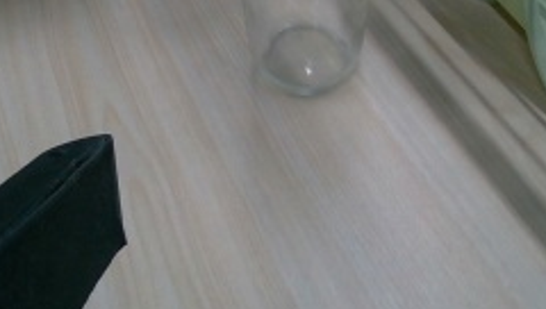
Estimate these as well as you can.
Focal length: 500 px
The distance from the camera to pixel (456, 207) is 22.5 cm.
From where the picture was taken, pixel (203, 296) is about 21.5 cm away.
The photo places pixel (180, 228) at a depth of 23.1 cm.
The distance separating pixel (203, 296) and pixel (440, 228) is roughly 10.8 cm.
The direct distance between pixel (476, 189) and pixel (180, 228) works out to 13.8 cm.
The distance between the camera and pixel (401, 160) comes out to 23.8 cm.
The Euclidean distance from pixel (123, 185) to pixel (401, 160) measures 13.5 cm.
